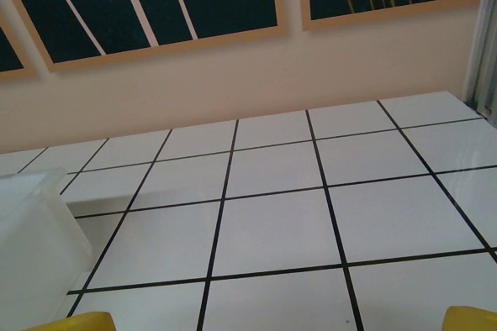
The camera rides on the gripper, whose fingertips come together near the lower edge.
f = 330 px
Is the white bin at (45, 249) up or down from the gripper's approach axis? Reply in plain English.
For pointing at the white bin at (45, 249), the required vertical shift in the gripper's frame is down.
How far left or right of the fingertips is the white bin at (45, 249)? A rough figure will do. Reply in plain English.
Measured sideways from the fingers, the position of the white bin at (45, 249) is 16cm to the left.
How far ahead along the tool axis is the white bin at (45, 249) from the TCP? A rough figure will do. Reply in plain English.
Depth-wise, along the approach, the white bin at (45, 249) lies in front of the fingers by 12cm.
